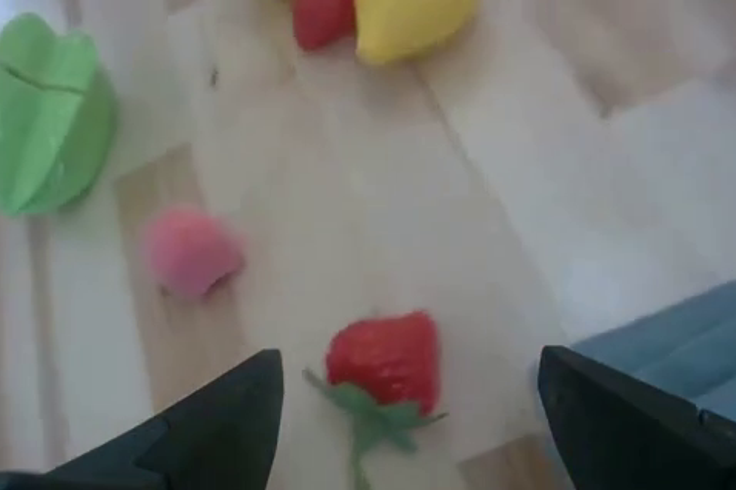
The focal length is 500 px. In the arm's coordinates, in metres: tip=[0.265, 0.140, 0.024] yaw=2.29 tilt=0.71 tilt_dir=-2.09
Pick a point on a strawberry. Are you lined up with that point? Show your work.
Strawberry: at (384, 359)
Going straight down, the gripper lands at: (430, 377)
Gap right in the image ≈ -0.011 m
Gap up in the image ≈ 0.004 m
Image right, in the arm's axes = (cos(yaw), sin(yaw)) = (cos(2.29), sin(2.29)) = (-0.659, 0.752)
Image up, in the arm's axes = (-sin(yaw), cos(yaw)) = (-0.752, -0.659)
Move = gap right × image right + gap up × image up = -0.011 × (-0.659, 0.752) + 0.004 × (-0.752, -0.659) = (0.004, -0.011) m
Target = tip + move = (0.265, 0.140) + (0.004, -0.011) = (0.269, 0.129) m
Length of the move = √(0.004² + (-0.011)²) = 0.012 m
Lined up (within 0.02 m)? 0.012 < 0.02, so yes
